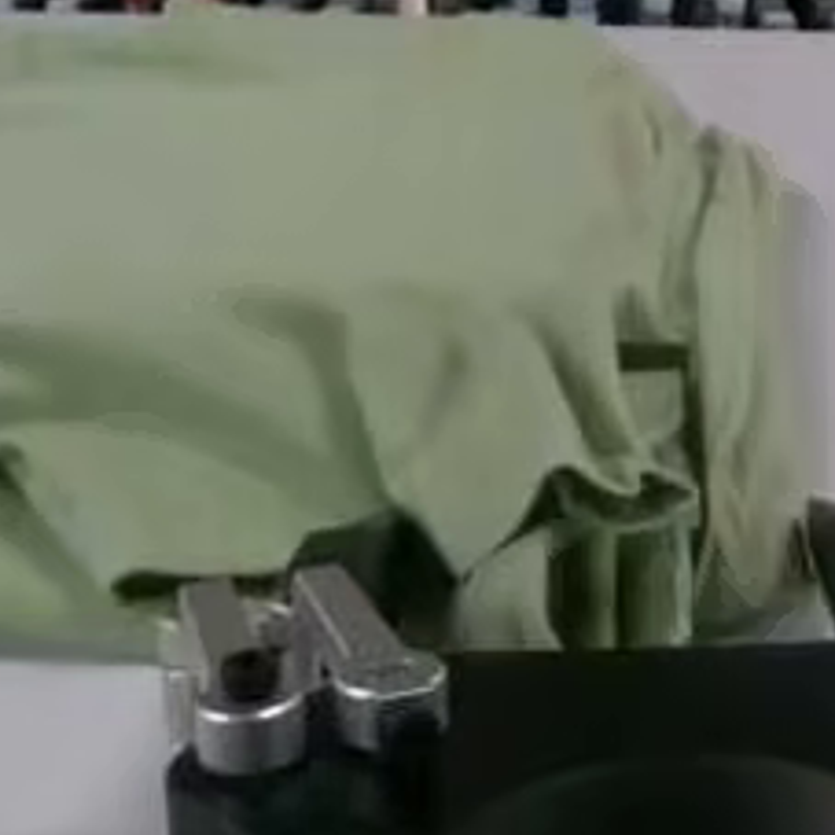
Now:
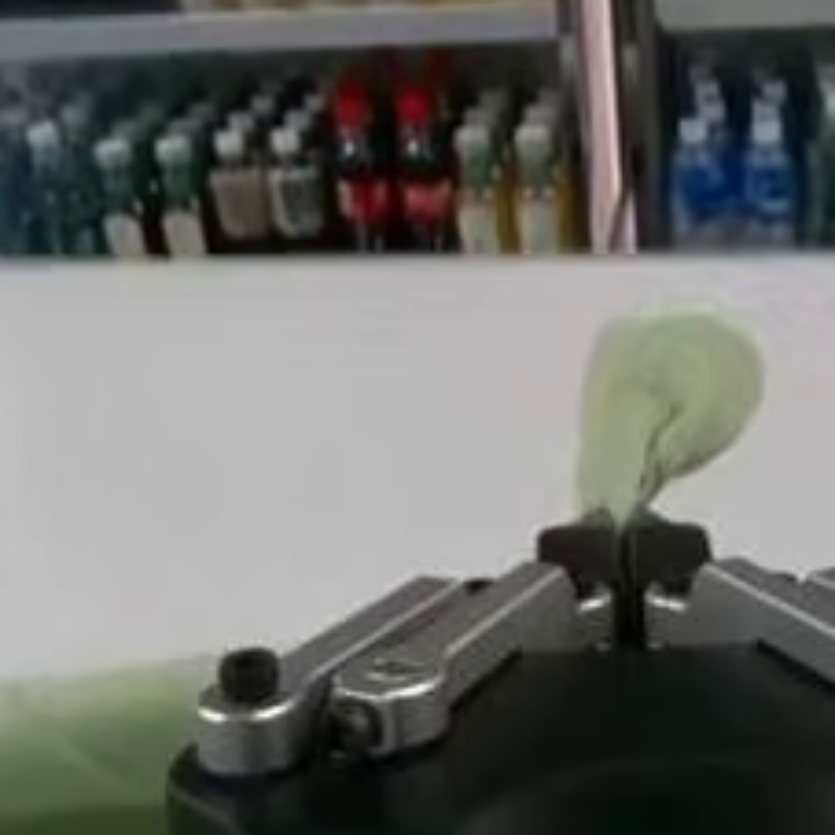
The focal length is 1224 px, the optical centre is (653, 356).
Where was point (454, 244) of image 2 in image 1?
hidden
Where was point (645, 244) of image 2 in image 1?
hidden
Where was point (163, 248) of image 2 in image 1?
out of view
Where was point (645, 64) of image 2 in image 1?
out of view
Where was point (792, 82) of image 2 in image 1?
out of view
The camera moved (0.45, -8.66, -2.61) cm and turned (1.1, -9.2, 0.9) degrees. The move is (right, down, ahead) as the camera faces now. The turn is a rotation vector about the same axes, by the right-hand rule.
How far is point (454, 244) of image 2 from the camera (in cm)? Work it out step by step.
Same point in image 1: hidden, so can't triangulate
Depth ~ 144.1 cm
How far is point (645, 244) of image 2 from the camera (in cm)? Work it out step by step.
Same point in image 1: hidden, so can't triangulate
Depth ~ 137.4 cm
